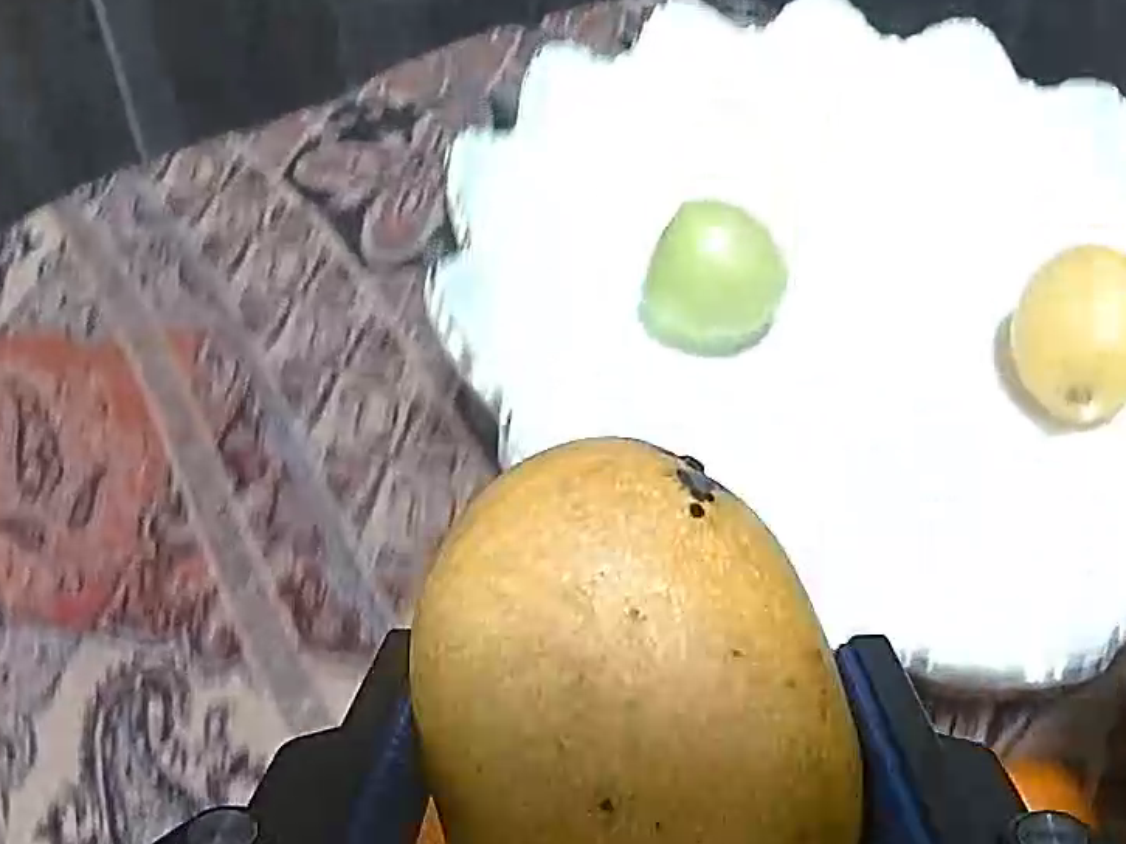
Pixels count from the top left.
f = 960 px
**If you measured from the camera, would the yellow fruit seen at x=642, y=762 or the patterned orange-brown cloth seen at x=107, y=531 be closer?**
the yellow fruit

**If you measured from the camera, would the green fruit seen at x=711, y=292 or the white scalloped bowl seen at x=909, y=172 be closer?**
the green fruit

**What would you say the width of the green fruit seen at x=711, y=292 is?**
1.7 in

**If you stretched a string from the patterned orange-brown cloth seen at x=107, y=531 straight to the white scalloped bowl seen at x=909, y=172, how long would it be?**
12.5 in

